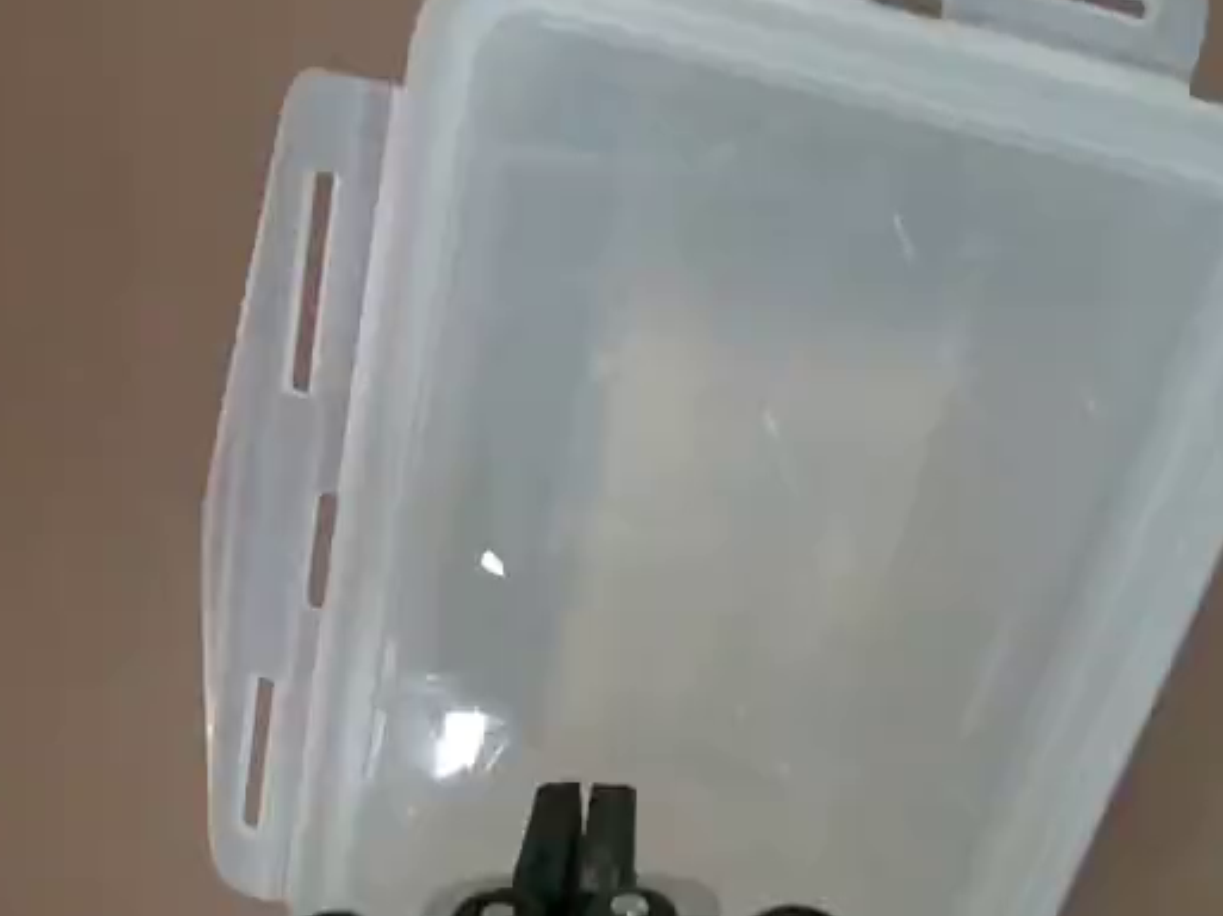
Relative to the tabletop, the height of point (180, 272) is 0.00 metres.
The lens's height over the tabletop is 0.27 metres.
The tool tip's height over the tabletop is 0.14 metres.
